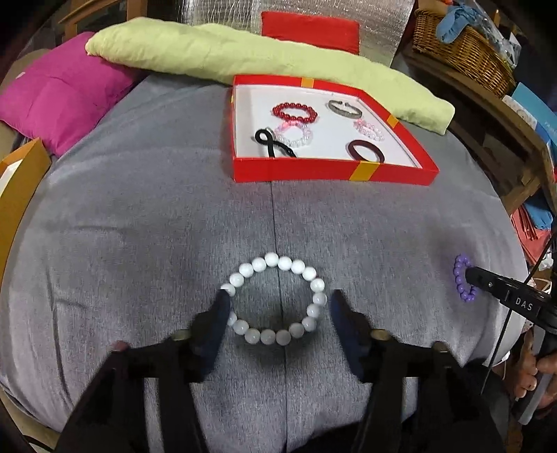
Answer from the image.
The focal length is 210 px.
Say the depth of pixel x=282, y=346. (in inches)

That's 4.9 inches.

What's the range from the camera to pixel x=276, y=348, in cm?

Pixel x=276, y=348 sits about 12.4 centimeters away.

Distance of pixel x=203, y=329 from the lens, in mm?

It's 79 millimeters away.

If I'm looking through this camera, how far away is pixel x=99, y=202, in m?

Somewhere near 0.156 meters.

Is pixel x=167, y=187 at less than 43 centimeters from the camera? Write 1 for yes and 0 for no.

1

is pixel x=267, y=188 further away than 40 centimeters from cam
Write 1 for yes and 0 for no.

0

